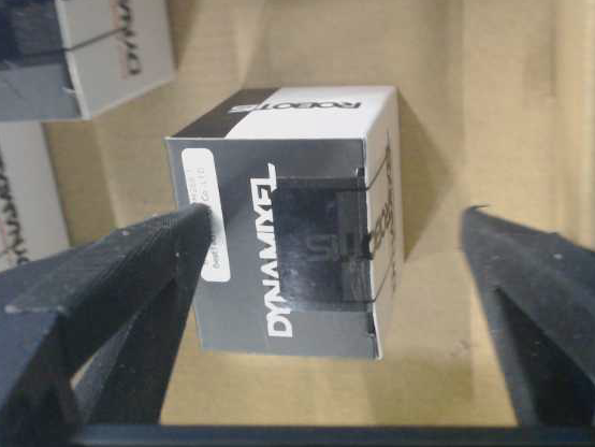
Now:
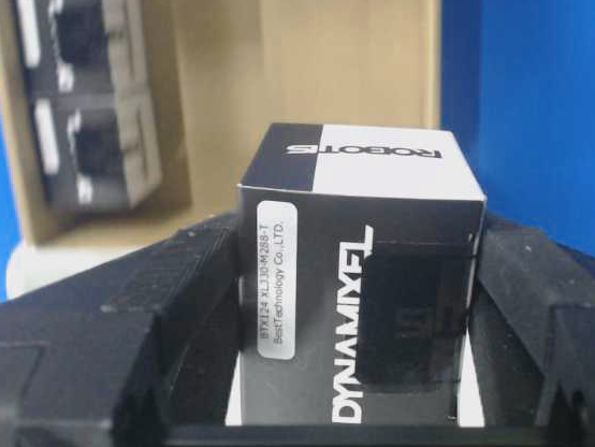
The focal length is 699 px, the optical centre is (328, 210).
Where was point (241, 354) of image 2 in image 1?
moved
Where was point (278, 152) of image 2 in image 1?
moved
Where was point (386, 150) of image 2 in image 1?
moved
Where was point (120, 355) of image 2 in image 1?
on the gripper
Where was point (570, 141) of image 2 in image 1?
out of view
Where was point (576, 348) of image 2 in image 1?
on the gripper
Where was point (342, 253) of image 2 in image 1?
moved
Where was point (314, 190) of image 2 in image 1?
moved
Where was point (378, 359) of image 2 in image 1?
moved
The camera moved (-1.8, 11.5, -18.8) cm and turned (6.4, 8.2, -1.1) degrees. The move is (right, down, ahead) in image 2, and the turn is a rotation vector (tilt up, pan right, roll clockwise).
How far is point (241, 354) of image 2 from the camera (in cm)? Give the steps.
Same point in image 1: it moved, so can't triangulate
Estimated depth ≈ 14.8 cm
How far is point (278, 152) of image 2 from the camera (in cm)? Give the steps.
Same point in image 1: it moved, so can't triangulate
Estimated depth ≈ 15.9 cm
